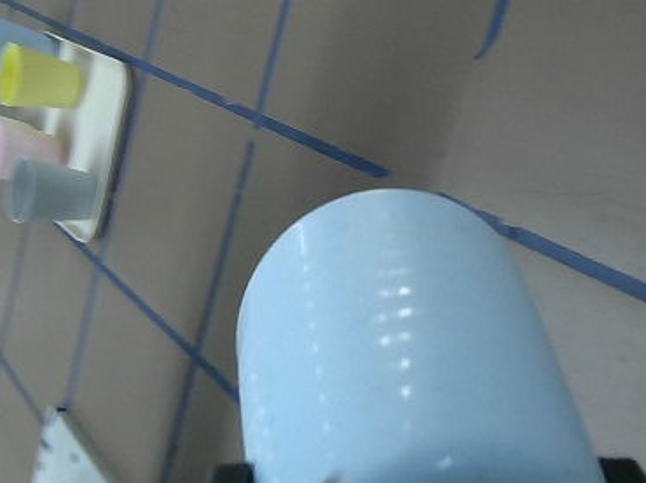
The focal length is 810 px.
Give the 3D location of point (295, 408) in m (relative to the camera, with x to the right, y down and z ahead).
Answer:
(-0.005, 0.029, 0.140)

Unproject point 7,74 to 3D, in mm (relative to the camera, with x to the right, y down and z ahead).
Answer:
(-388, -207, 1015)

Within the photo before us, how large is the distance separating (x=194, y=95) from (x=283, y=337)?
706 mm

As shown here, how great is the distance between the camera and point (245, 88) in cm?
76.0

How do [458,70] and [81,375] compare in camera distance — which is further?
[81,375]

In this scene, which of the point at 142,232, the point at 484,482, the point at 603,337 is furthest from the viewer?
the point at 142,232

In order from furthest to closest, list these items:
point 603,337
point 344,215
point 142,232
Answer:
point 142,232 > point 603,337 > point 344,215

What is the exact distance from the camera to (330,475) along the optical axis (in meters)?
0.12

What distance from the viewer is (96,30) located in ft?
3.37

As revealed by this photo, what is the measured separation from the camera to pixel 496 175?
1.724 feet

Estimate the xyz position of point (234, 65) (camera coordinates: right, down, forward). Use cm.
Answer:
(-8.4, -16.9, 77.6)

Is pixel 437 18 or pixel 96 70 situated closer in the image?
pixel 437 18

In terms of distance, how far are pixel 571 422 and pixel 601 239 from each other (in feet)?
1.15

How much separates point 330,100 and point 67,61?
508 millimetres

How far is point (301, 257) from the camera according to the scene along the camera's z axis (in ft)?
0.55

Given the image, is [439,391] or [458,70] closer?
[439,391]

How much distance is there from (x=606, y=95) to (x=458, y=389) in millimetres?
383

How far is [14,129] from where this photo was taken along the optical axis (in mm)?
1028

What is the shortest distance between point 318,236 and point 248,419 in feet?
0.13

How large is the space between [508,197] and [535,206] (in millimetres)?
21

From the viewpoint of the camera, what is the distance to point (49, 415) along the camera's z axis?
3.365ft

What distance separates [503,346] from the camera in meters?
0.14

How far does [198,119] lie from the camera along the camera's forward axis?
2.691ft
